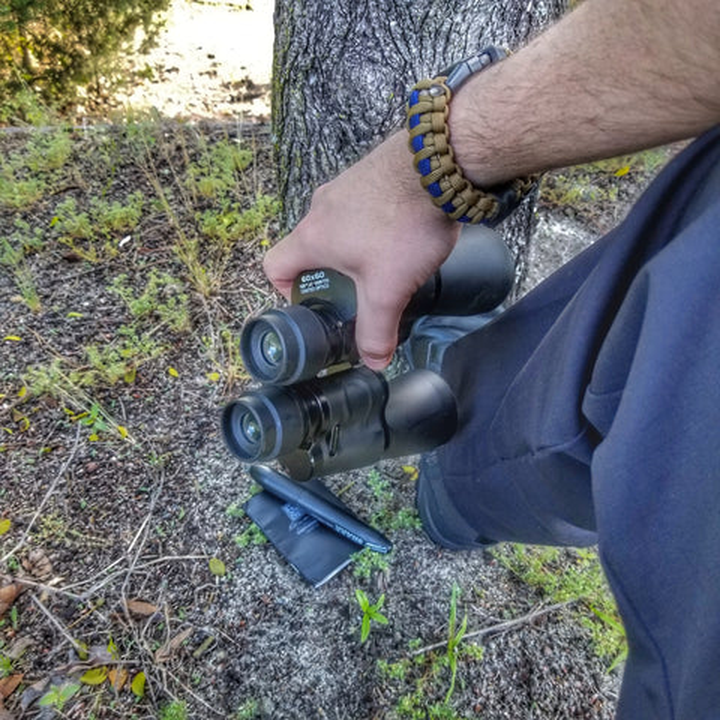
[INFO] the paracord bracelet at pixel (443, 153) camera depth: 45.0 cm
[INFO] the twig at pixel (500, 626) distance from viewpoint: 61.6 cm
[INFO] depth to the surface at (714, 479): 35.5 cm
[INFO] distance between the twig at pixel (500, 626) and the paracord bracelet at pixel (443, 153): 34.8 cm
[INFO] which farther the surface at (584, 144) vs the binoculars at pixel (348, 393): The binoculars at pixel (348, 393)
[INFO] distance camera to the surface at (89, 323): 77.5 cm
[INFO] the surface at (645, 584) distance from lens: 37.6 cm
